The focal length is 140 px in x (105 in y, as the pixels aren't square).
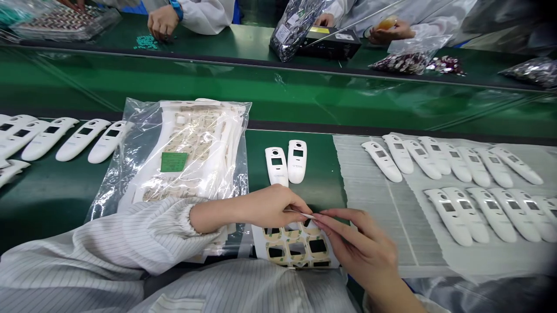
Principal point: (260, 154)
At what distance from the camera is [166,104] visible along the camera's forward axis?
0.933 feet

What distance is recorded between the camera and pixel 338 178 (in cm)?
30.9

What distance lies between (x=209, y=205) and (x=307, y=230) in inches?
6.33

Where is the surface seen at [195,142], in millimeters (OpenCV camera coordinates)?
(-138, -35, 290)

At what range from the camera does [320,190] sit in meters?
0.29

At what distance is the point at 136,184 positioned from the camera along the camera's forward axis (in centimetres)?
25.0

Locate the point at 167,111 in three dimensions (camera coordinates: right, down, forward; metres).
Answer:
(-0.205, -0.126, 0.300)

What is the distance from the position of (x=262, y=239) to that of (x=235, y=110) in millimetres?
344

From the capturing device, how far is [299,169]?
0.29 m

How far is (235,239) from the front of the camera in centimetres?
23.8

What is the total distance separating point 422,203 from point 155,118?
2.132 ft

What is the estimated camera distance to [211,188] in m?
0.26

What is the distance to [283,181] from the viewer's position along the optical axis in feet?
0.94

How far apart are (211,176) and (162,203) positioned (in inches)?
3.93

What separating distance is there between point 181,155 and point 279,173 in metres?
0.20

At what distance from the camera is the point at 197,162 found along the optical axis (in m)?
0.27

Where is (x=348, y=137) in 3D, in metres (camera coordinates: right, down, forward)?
(0.233, -0.060, 0.358)

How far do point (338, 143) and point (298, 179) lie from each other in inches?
6.56
